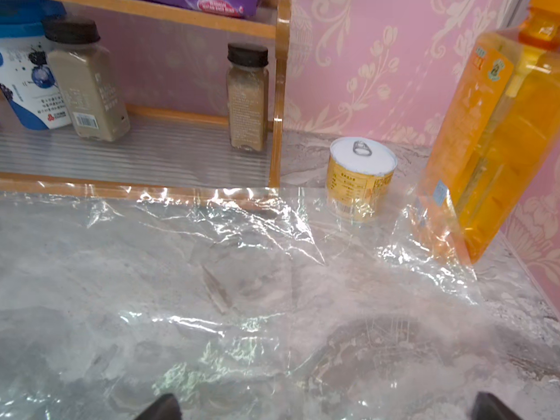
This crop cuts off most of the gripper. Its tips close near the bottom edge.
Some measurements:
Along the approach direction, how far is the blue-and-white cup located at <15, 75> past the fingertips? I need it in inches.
10.6 inches
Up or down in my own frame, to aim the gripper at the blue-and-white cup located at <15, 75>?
Up
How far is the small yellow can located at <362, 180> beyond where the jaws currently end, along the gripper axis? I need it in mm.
247 millimetres
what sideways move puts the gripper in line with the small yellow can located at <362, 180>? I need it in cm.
Right 4.0 centimetres
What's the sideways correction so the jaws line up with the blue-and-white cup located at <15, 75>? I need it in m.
Left 0.305 metres
